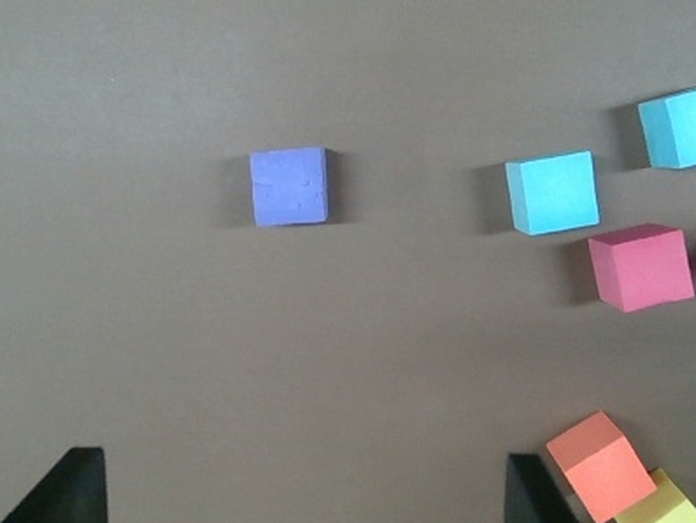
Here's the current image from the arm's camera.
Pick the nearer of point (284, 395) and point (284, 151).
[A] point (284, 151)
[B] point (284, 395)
A

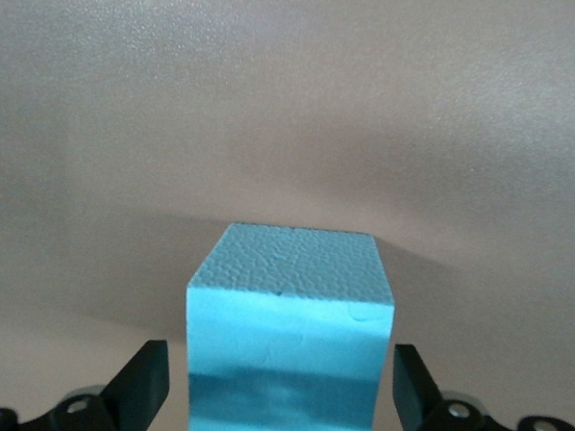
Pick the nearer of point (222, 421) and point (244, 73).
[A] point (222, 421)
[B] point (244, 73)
A

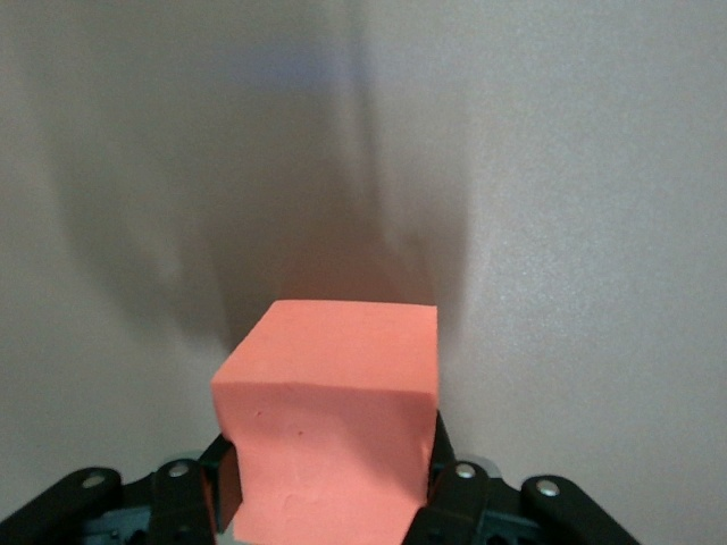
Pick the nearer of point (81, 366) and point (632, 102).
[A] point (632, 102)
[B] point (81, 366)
A

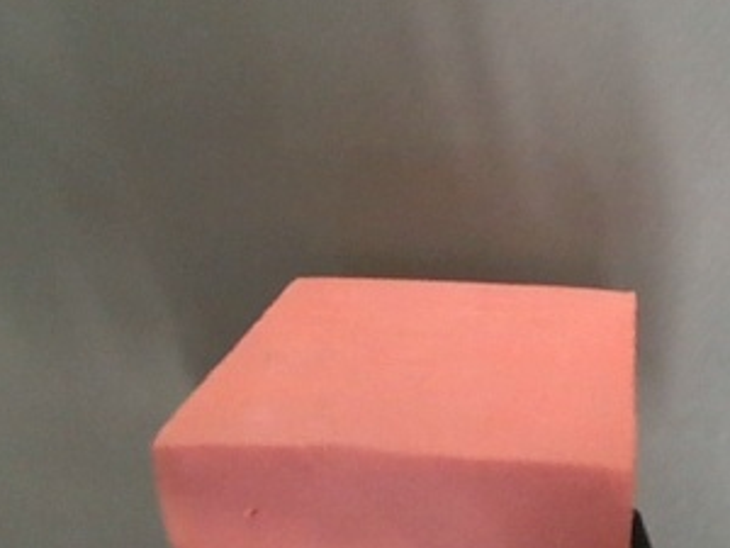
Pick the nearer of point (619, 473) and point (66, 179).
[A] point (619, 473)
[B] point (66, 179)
A

